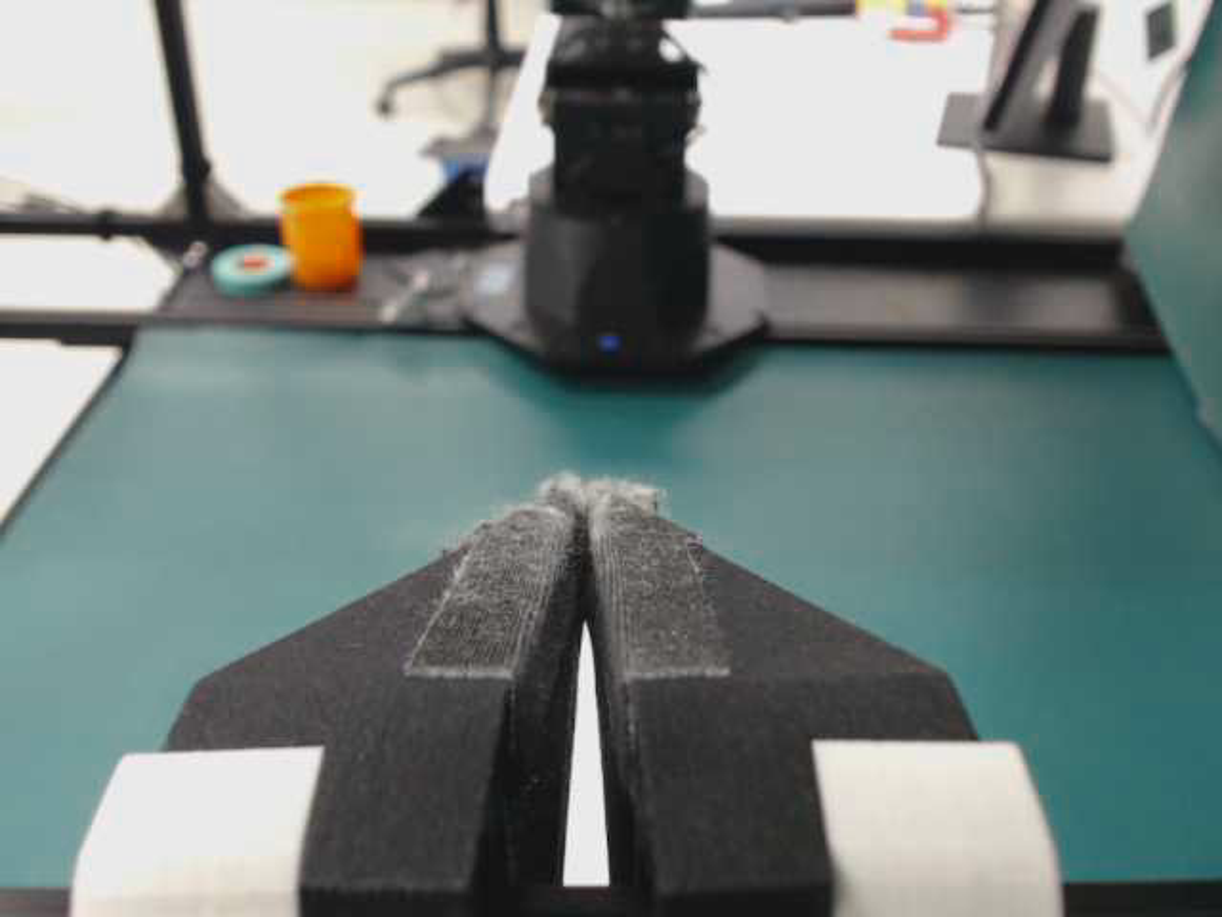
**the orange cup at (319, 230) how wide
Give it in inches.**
2.0 inches

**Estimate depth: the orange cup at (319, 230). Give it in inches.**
33.2 inches

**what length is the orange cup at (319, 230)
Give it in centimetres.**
7.8 centimetres

